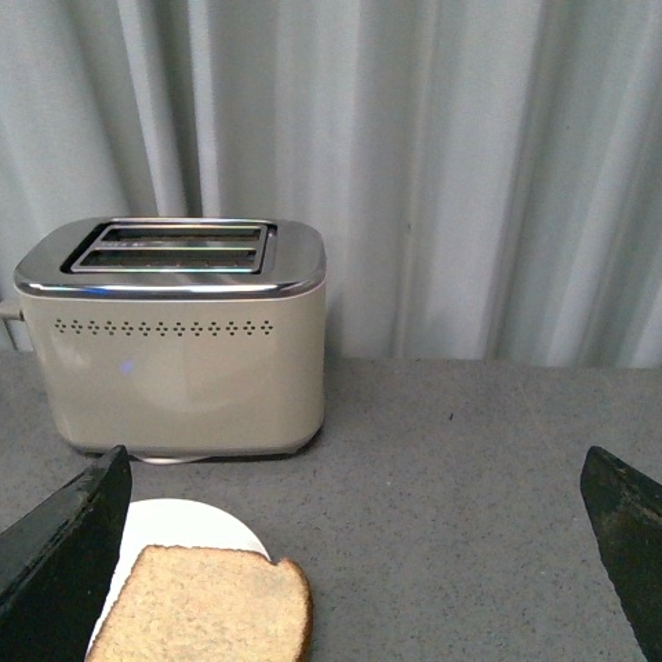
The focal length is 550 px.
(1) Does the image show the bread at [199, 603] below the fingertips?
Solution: yes
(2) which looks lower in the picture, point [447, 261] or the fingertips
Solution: the fingertips
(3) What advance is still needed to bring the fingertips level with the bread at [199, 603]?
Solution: 0.148 m
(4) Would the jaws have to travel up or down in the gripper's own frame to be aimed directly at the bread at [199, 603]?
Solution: down
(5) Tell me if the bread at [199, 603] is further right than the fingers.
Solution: no
